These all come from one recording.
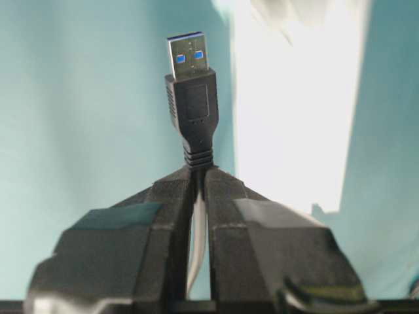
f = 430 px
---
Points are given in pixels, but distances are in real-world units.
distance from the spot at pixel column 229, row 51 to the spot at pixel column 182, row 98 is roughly 8.7 cm
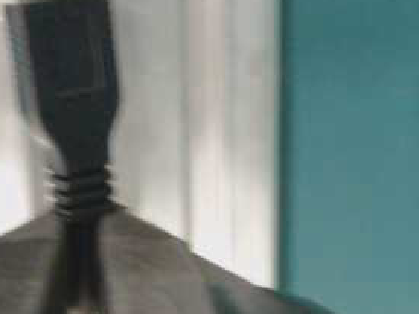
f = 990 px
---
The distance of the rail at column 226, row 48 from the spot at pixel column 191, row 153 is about 2.1 cm.
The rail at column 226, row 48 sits 19.0 cm from the camera.
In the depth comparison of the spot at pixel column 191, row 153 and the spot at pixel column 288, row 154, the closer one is the spot at pixel column 191, row 153.
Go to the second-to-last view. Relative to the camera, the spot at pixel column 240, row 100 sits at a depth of 23.8 cm.
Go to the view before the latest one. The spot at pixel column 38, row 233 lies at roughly 29.5 cm from the camera.
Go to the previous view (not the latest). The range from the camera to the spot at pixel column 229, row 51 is 22.6 cm.
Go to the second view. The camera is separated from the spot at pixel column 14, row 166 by 18.9 cm.
